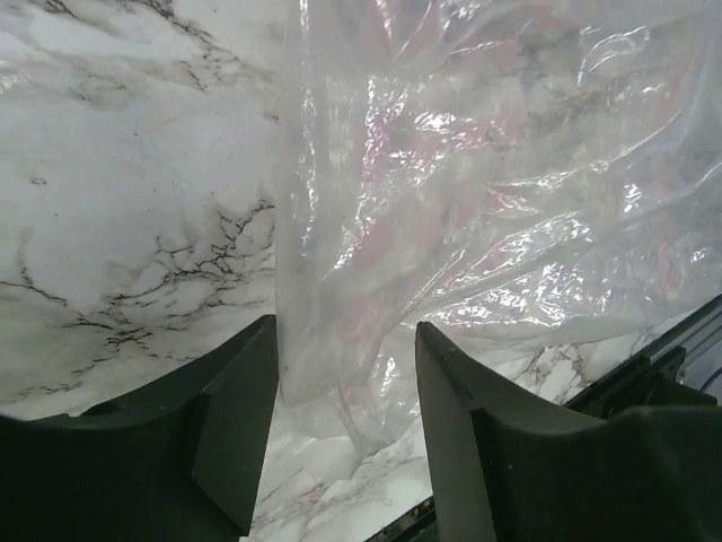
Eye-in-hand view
(1) What's the depth of pixel (197, 57) in this frame, in centimeters? Round it. Tell me briefly.
Solution: The depth of pixel (197, 57) is 15 cm.
(2) Work out which of pixel (561, 309) and pixel (378, 234) is closer to the camera. Use a full sentence.
Solution: Of pixel (561, 309) and pixel (378, 234), the one in front from the camera's view is pixel (378, 234).
(3) How far into the scene is pixel (261, 271), counting from the camera, in centimeters? Round it. Use a full sentence.
Solution: As far as I can tell, pixel (261, 271) is 19 cm from the camera.
